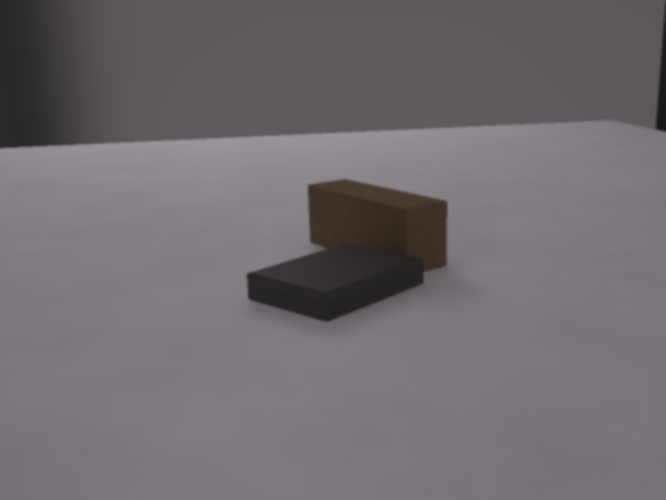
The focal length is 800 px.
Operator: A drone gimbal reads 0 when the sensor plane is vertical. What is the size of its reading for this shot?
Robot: 15°.
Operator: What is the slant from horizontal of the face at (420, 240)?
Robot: 90°.
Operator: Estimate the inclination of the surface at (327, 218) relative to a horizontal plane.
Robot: 90°.
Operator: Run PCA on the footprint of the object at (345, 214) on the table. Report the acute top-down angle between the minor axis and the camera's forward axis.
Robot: 56°.
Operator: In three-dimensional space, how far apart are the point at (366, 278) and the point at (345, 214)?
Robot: 8.5 cm.
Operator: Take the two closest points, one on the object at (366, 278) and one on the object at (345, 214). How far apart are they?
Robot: 0.6 cm.
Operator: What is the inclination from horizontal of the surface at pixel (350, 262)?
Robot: 0°.
